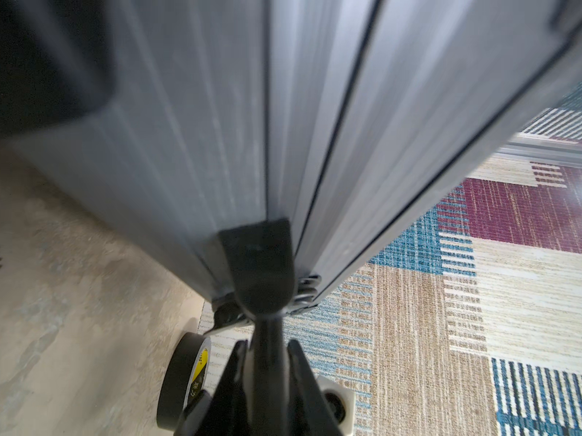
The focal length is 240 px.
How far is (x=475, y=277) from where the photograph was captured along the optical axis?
49.2 cm

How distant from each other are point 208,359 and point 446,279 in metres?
0.45

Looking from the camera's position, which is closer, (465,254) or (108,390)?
(108,390)

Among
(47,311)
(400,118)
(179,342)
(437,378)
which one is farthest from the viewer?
(437,378)

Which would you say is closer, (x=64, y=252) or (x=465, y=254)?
(x=64, y=252)

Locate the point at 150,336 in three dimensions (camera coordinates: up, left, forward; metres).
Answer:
(-0.114, 0.145, 0.241)

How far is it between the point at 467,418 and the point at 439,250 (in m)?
0.25

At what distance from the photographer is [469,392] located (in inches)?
16.85

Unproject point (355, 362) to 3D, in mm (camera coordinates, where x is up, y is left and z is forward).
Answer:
(-232, -108, 436)

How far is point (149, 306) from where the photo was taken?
0.23 m

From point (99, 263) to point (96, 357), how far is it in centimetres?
6.7

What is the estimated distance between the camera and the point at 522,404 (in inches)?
16.78

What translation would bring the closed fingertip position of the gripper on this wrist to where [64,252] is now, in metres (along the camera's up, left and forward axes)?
(0.030, 0.119, 0.031)

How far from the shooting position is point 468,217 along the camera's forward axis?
53.5cm

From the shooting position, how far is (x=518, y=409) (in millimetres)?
424

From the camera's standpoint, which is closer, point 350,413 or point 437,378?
point 350,413

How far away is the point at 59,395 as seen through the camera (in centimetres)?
13.8

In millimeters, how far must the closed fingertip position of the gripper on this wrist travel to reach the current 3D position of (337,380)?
399

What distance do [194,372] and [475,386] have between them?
446 millimetres

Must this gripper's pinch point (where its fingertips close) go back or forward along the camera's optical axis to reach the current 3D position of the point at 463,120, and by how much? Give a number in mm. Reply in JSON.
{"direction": "back", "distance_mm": 46}

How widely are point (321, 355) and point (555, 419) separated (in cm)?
35.7

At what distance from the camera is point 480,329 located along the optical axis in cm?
46.1

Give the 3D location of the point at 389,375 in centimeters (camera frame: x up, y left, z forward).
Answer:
(-24.8, -16.2, 43.1)

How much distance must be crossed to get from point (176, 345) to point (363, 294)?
12.96 inches

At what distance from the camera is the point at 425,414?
0.42 m

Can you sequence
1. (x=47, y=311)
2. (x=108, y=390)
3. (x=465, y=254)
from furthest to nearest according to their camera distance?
1. (x=465, y=254)
2. (x=108, y=390)
3. (x=47, y=311)

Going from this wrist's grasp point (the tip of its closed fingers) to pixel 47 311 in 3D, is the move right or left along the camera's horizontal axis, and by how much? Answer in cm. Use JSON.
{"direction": "left", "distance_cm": 12.4}
